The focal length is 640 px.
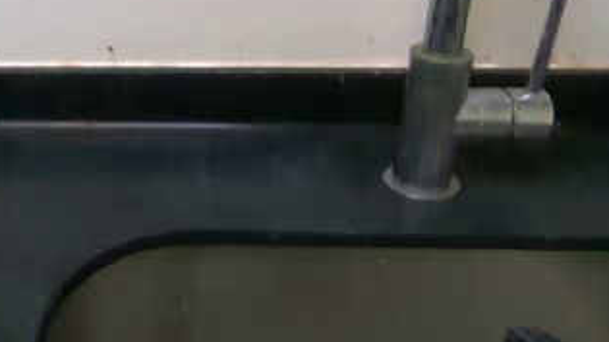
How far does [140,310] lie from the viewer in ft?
1.235

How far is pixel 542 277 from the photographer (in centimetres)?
42.4

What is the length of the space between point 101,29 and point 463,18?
0.878 feet

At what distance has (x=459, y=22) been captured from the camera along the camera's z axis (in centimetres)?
39.7

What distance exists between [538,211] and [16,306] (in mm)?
322

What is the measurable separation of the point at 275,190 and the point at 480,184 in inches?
5.49

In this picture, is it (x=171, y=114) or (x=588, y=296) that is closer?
(x=588, y=296)

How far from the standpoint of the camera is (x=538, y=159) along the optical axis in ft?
1.640

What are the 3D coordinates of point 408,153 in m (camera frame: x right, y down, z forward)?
(0.066, -0.012, 0.439)

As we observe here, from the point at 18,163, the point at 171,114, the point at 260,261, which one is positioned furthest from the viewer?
the point at 171,114

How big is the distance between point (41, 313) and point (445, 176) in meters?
0.270

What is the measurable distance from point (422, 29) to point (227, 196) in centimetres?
21.1

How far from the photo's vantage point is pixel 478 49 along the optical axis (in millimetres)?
535

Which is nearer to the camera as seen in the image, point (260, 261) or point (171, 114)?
point (260, 261)

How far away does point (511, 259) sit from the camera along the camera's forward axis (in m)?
0.417

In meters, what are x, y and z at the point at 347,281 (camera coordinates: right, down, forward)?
(0.024, 0.067, 0.409)

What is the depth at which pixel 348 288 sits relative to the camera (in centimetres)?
41.1

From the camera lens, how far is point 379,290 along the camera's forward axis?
1.360ft

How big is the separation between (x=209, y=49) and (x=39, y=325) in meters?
0.267

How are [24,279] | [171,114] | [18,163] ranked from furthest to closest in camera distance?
[171,114], [18,163], [24,279]

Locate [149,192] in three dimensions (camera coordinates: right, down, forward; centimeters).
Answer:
(-10.5, 1.5, 42.0)

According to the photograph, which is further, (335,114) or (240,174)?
(335,114)

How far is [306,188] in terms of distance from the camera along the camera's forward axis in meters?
0.439
